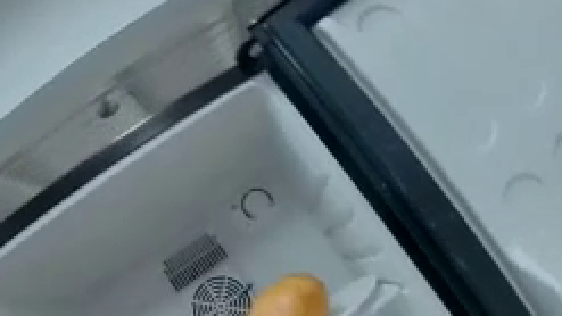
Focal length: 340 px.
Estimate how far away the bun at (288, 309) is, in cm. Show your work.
True span ≈ 8.2 cm
Edge pixels: (249, 309), (328, 309)
Apparent span = 328 - 249 = 79 px
Depth = focal length · true span / apparent span = 340 · 8.2 / 79 = 35.3 cm
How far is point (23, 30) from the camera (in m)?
1.25
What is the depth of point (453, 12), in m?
0.26
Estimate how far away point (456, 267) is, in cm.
23.2
